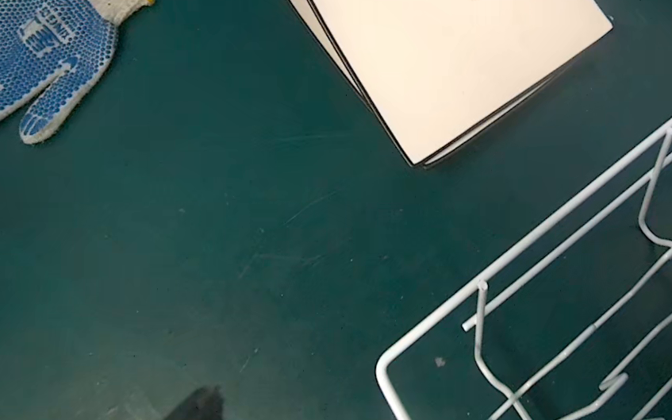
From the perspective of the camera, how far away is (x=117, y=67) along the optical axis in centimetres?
49.5

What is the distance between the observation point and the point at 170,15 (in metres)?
0.507

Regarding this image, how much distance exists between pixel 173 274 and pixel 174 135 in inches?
4.17

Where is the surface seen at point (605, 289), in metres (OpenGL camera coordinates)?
(0.188, -0.053, -0.355)

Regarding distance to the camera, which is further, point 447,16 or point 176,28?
point 176,28

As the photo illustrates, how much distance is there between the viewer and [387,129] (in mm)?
421

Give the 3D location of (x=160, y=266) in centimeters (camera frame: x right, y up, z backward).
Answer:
(-11.6, -3.2, -42.6)

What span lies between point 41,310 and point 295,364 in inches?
6.98

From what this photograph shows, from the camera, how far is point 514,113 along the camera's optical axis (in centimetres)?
41.3

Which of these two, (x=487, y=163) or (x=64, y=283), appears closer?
(x=487, y=163)

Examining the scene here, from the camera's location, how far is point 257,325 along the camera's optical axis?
1.304ft

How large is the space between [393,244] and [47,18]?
36.2cm

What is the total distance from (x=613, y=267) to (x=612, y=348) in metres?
0.051

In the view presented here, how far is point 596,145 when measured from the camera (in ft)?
1.282

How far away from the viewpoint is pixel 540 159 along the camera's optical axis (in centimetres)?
39.6

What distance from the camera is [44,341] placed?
16.61 inches

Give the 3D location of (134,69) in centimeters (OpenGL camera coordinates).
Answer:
(-16.5, 11.6, -49.1)

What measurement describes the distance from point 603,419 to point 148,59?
438 mm

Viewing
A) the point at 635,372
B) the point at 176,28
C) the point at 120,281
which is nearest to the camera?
the point at 635,372

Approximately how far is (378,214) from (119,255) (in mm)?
183

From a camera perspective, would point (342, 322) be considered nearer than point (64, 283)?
Yes

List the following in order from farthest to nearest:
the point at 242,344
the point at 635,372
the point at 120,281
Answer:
the point at 120,281
the point at 242,344
the point at 635,372

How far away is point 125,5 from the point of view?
1.671 feet
